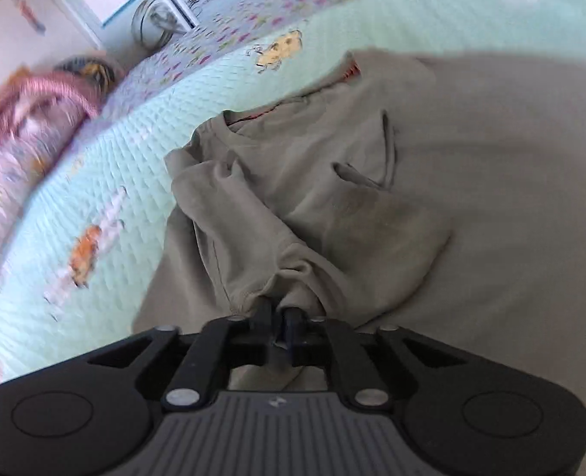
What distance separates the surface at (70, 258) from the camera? I'd say 355 millimetres.
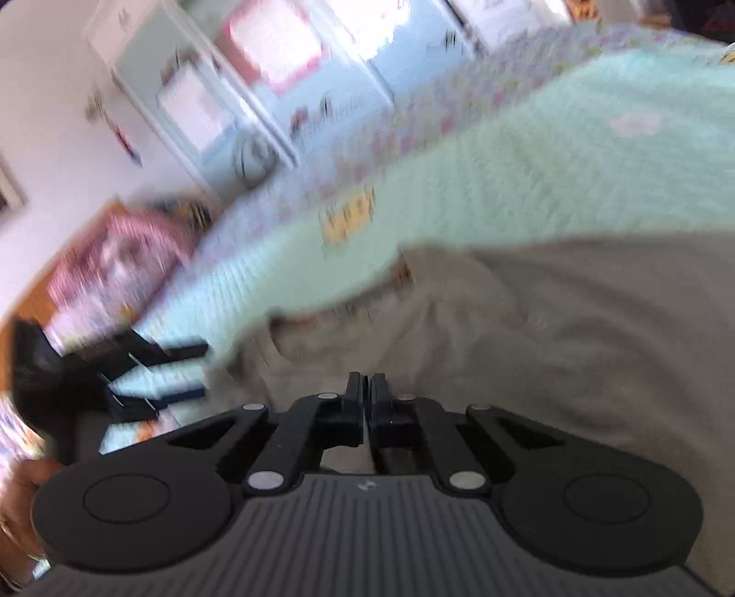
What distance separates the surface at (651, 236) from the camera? I'd say 137 millimetres.
